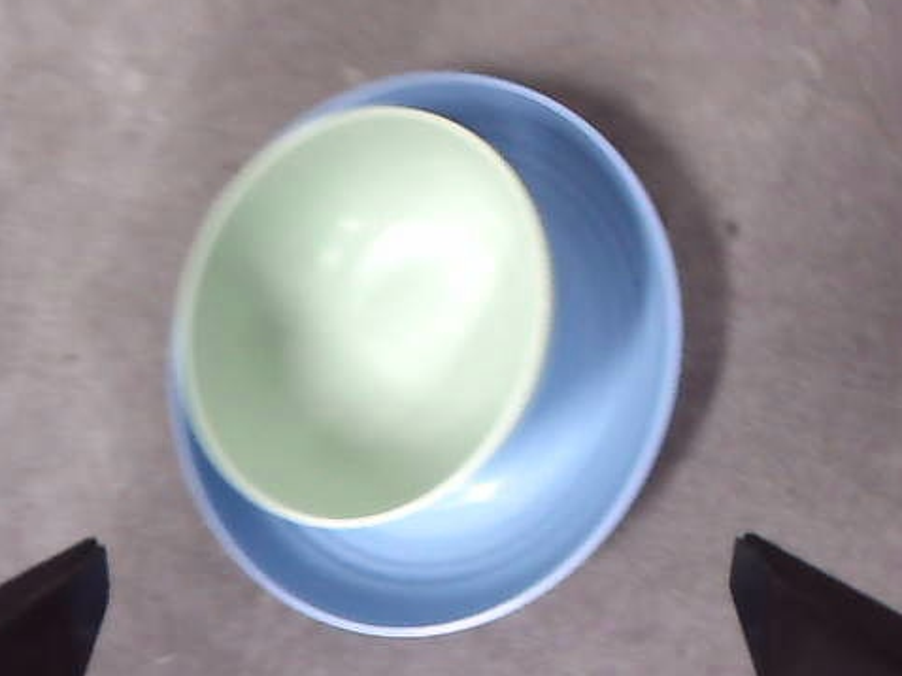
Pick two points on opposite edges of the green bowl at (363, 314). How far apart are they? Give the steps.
Physical size ≈ 13.4 cm
Opposite edges: (363, 110), (363, 523)
Apparent size = 523 - 110 = 413 px
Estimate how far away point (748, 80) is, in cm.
28.4
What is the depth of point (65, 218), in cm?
41.6
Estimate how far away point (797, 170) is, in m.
0.273
